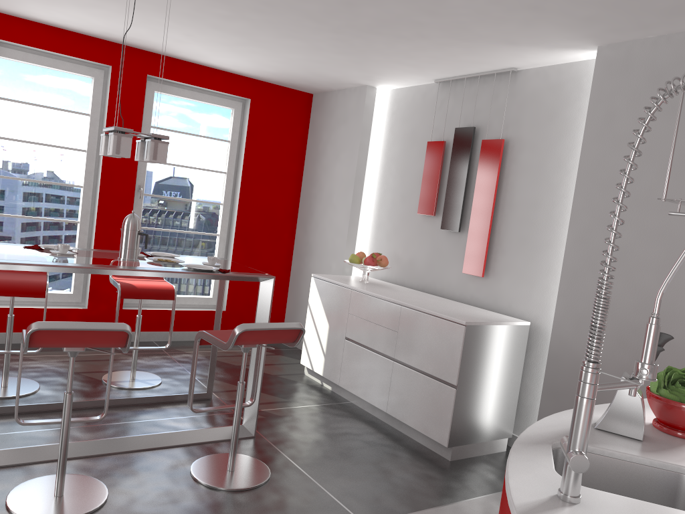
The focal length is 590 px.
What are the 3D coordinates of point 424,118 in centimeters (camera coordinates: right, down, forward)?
(69, -118, 503)

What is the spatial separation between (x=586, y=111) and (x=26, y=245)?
11.5 feet

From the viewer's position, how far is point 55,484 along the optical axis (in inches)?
104

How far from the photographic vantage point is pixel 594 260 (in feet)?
11.2

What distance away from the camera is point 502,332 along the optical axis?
3.78m

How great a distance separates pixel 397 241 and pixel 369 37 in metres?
1.88

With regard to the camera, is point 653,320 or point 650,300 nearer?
point 653,320

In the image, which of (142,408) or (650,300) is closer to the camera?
(650,300)

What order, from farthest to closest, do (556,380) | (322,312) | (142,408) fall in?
(322,312) → (142,408) → (556,380)

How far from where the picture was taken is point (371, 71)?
4845mm

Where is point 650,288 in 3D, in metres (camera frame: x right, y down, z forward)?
(1.63, 0.17, 3.14)

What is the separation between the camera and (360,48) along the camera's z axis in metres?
4.22

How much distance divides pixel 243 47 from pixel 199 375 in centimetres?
260

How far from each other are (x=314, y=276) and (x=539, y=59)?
2.40 metres

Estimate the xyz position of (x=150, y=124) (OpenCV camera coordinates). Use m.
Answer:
(-1.75, -1.21, 5.39)

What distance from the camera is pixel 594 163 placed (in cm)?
346

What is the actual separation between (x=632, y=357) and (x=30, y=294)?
141 inches

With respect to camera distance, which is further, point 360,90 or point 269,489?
point 360,90

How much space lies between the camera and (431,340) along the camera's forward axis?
3.80m

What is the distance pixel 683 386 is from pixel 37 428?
3219mm

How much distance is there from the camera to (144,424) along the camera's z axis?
3.61 metres

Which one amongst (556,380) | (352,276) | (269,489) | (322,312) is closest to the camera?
(269,489)

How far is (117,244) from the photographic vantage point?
527cm
